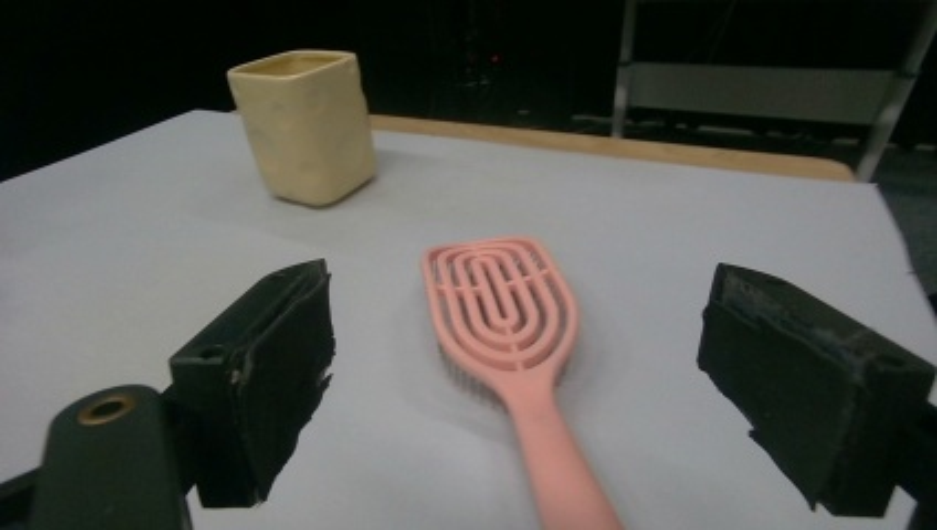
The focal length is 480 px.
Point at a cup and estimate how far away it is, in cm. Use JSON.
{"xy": [297, 93], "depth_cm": 35.5}
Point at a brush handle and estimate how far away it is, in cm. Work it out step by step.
Pixel: (573, 504)
Edges: (531, 482), (582, 455)
Size in the image = sqrt((582 - 531)^2 + (482 - 455)^2) = 58 px
True size: about 2.2 cm
Depth = focal length * true size / size in the image = 480 * 2.2 / 58 = 18.2 cm
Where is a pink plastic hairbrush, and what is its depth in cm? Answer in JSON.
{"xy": [502, 303], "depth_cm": 25.3}
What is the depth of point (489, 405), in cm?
23.4
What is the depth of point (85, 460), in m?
0.051
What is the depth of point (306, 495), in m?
0.204
